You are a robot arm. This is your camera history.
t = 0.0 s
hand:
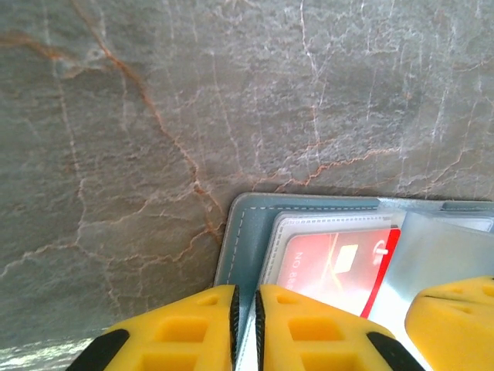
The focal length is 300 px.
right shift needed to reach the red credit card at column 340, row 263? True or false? true
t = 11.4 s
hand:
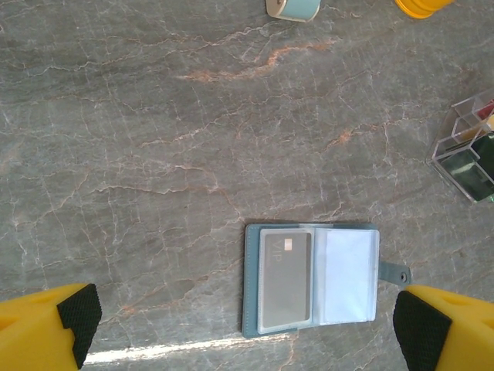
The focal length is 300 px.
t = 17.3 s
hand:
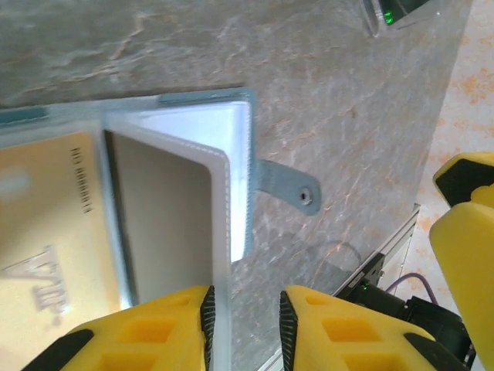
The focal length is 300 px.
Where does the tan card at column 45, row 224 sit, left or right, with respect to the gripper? left
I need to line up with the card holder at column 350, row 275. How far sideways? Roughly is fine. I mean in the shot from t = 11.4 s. right by 4 inches
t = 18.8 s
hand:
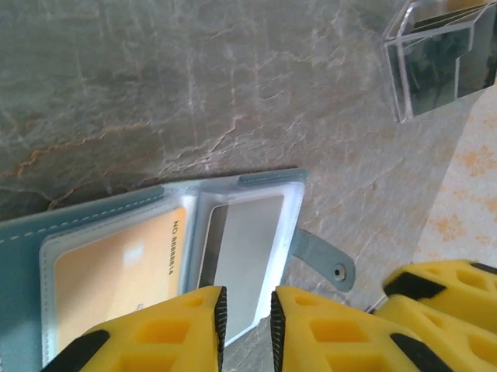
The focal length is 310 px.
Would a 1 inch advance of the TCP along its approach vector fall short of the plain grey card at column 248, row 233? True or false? true
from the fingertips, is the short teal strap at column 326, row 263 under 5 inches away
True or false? true
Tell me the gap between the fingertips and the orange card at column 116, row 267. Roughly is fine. 2 inches
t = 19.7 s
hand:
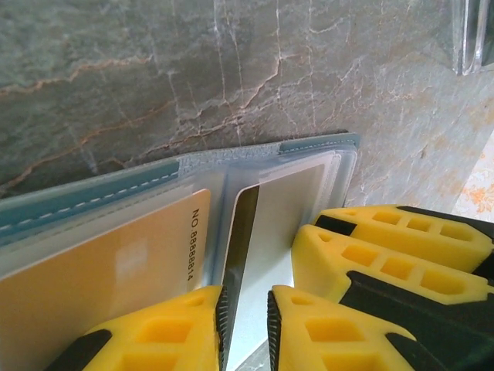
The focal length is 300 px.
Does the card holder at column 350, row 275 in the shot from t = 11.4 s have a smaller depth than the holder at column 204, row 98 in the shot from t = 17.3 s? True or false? false
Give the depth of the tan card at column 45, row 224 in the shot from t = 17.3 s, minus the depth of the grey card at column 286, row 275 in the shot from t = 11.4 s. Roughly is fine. -7 inches
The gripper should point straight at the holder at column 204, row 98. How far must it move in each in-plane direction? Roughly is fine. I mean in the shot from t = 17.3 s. left by 1 inch and up by 2 inches
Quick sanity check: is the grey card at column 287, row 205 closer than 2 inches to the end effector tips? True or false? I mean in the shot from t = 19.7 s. true
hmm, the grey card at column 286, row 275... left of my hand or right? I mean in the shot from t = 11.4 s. right
